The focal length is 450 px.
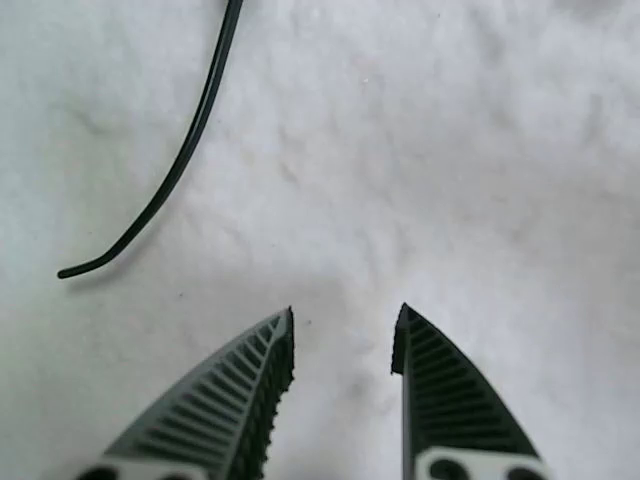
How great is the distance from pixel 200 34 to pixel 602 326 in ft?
0.488

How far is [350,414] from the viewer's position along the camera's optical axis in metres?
0.145

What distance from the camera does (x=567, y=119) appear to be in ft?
0.417

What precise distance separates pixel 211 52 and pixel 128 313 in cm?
9.0

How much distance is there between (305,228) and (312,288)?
1.9cm

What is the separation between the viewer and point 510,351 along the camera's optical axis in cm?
13.6

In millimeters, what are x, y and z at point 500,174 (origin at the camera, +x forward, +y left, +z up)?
(131, -55, 17)

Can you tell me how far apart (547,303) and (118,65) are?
0.153 metres

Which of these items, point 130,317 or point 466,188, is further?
point 130,317

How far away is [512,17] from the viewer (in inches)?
5.00

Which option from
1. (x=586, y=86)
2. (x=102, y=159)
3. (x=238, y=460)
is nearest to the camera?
(x=238, y=460)

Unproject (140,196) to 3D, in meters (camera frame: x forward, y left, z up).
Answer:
(0.151, 0.056, 0.013)

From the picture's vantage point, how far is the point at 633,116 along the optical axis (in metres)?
0.124

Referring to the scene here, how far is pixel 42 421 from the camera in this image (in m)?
0.165

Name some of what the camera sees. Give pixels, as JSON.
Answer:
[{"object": "black wire", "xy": [169, 180]}]

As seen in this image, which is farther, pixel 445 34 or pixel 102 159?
pixel 102 159

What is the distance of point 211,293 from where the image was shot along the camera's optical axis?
0.149 meters

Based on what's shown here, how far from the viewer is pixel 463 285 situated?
0.445 ft
